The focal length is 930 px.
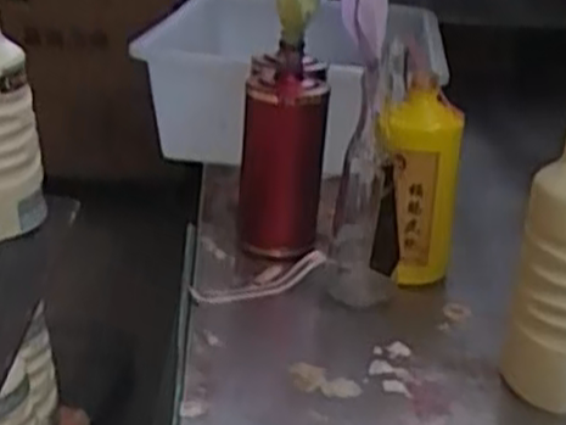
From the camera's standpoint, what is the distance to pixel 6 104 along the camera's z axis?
0.759 m

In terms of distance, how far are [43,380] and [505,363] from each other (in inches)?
17.45

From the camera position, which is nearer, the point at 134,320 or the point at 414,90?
the point at 414,90

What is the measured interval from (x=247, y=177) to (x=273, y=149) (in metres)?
0.064

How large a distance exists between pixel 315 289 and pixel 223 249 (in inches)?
4.25

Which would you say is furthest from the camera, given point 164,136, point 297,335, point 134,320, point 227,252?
point 134,320

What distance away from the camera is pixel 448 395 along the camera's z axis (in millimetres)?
700

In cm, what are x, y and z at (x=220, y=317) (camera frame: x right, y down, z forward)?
(-5.2, 8.8, 78.2)

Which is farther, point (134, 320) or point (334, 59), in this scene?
point (134, 320)

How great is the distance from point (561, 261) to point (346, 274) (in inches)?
8.58

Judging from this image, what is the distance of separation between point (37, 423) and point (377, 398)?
1.155ft

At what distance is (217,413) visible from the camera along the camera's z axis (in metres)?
0.665

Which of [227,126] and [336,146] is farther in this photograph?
[336,146]

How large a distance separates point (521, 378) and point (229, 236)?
0.311 metres

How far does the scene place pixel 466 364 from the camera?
0.733m

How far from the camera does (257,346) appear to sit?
75.2 cm

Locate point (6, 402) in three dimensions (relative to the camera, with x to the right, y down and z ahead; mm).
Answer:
(-228, 157, 783)

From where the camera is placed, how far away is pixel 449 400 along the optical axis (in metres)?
0.696

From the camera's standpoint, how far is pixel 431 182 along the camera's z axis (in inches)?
31.34

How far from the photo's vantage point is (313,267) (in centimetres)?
81.5

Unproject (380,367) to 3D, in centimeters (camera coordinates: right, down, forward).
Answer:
(7.5, 12.0, 71.7)

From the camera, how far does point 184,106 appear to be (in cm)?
95.0

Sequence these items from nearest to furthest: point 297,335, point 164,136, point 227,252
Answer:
point 297,335 → point 227,252 → point 164,136
